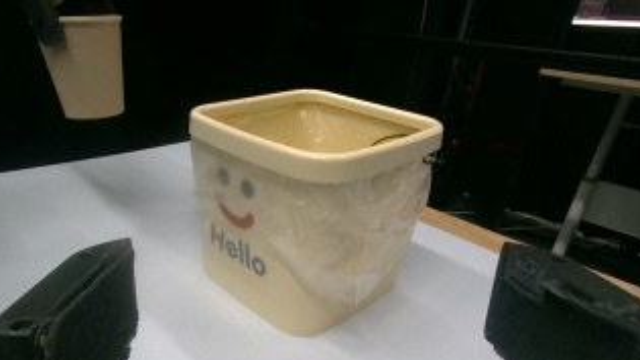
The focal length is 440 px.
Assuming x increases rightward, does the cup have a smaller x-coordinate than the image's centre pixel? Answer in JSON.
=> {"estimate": "yes"}
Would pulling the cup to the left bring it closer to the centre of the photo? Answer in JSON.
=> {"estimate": "no"}
